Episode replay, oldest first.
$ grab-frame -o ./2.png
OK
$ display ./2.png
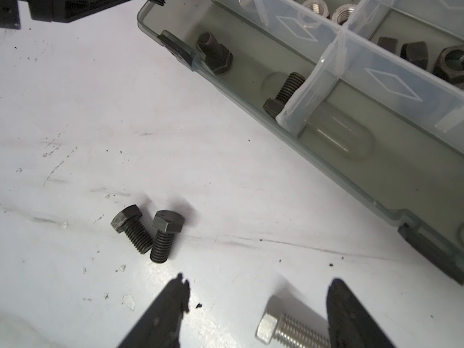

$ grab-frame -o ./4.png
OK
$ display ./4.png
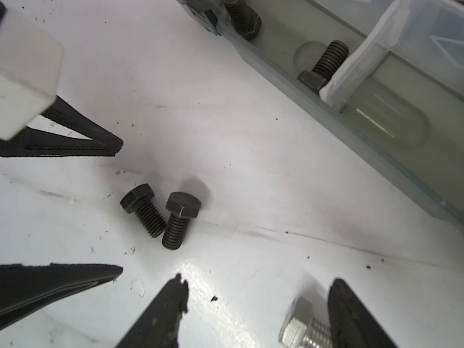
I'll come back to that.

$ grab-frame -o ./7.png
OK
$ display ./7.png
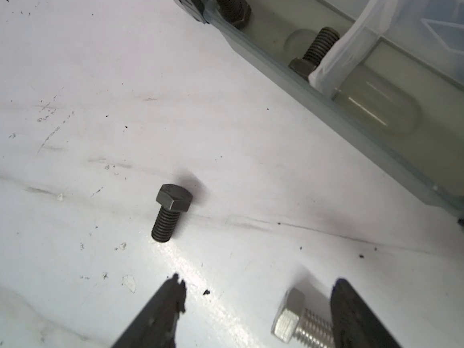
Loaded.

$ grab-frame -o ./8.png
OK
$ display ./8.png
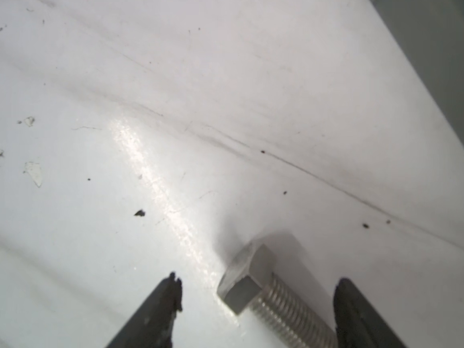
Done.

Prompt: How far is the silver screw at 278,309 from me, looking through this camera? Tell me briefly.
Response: Roughly 10.3 cm from the viewpoint.

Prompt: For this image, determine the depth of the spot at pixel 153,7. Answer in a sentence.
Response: The spot at pixel 153,7 sits about 11.7 cm away.

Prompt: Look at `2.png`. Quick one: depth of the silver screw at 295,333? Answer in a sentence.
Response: I'd estimate 17.0 cm.

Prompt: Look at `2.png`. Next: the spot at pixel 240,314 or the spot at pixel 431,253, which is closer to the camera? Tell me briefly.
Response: Going with the spot at pixel 431,253.

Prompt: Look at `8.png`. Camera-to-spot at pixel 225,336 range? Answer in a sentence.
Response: The spot at pixel 225,336 sits about 13.0 cm away.

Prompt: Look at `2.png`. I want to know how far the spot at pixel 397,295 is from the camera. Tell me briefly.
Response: Looks like 16.7 cm.

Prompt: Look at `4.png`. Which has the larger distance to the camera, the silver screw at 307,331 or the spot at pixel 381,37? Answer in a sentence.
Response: My answer is the silver screw at 307,331.

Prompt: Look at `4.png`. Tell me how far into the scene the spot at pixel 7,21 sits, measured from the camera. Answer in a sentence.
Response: It's roughly 8.8 cm from the lens.

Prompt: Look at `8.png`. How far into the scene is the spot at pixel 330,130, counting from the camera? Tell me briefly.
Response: 10.5 cm, roughly.

